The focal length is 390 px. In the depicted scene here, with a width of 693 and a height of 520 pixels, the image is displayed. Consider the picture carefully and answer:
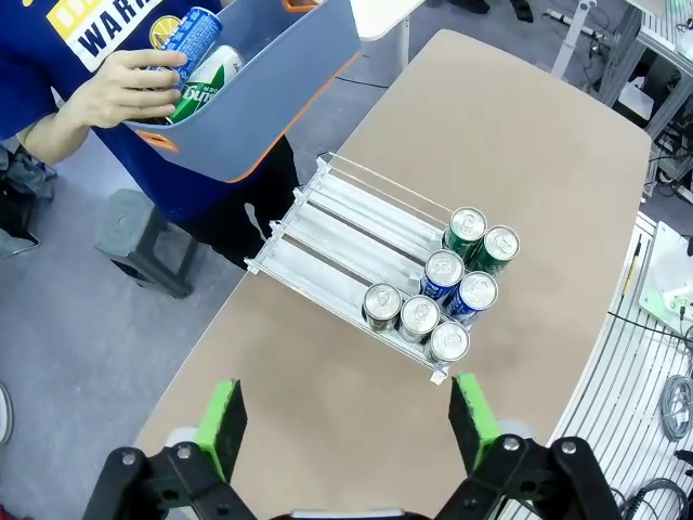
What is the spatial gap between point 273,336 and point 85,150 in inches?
89.17

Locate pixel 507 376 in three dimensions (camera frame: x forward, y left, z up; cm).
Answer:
(58.9, -25.0, -16.3)

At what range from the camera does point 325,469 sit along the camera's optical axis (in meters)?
0.568

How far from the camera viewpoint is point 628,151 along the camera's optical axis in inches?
27.18

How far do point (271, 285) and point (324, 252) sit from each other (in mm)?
108

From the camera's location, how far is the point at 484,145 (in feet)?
2.327

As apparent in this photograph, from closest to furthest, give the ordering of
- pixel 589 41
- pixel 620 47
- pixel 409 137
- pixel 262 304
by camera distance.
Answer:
1. pixel 262 304
2. pixel 409 137
3. pixel 620 47
4. pixel 589 41

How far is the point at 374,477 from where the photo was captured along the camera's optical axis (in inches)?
22.03

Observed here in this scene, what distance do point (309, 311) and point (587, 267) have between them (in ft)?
1.666

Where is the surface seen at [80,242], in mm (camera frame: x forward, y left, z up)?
(1796, 1519, 192)

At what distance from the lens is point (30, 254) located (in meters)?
1.814

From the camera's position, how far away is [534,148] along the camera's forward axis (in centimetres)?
70.2

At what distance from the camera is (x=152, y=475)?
90 mm

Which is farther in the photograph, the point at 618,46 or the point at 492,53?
the point at 618,46

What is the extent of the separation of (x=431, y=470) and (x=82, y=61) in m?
0.785

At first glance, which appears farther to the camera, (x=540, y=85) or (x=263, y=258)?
(x=540, y=85)

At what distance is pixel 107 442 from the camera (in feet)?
4.836

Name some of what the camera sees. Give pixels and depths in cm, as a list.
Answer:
- blue can [192, 28]: 40.8 cm
